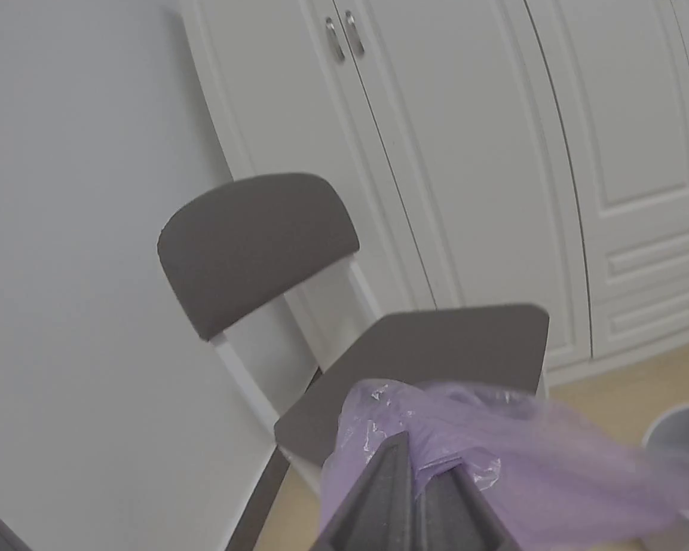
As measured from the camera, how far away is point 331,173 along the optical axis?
0.716 metres

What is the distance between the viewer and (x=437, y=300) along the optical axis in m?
0.757

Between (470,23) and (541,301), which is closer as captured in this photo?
(470,23)

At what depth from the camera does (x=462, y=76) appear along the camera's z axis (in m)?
0.554

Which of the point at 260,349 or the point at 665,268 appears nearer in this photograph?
the point at 665,268

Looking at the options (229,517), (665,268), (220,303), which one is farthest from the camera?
(229,517)

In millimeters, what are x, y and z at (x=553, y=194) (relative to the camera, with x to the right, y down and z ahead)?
(460, -189, 581)

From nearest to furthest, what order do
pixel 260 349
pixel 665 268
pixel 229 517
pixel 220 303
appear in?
pixel 220 303, pixel 665 268, pixel 229 517, pixel 260 349

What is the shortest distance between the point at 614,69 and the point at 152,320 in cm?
122.9

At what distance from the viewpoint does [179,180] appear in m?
0.895

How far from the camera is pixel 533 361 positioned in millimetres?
359

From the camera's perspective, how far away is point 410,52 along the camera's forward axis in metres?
0.567

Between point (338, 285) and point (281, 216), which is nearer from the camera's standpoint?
point (281, 216)

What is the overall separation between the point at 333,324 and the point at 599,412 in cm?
77.8

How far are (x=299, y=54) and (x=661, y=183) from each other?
0.920m

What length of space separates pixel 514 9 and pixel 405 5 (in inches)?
9.21

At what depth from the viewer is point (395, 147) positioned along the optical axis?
652 millimetres

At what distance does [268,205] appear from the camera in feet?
1.819

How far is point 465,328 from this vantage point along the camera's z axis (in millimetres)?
496

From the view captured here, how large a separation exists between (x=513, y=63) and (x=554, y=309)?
0.604 m

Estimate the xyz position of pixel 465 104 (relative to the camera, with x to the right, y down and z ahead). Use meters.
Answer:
(0.242, -0.368, 0.575)

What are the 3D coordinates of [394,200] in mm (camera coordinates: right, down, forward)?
(110, -173, 697)

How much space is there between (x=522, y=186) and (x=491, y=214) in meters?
0.095
